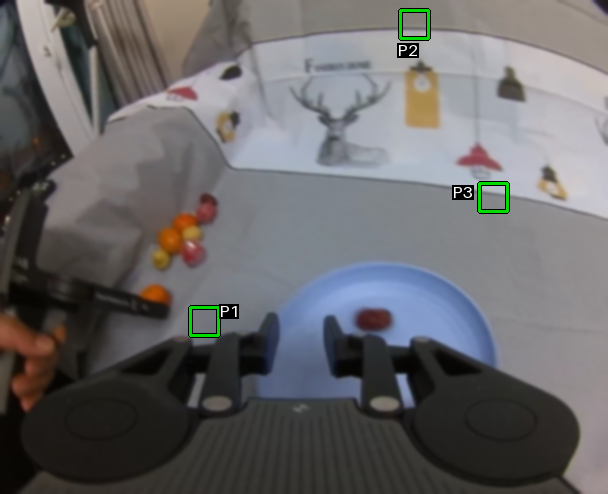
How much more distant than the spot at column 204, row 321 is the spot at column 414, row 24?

around 2.4 in

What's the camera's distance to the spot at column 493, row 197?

around 13.1 in

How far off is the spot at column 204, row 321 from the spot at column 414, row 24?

around 22.3 in

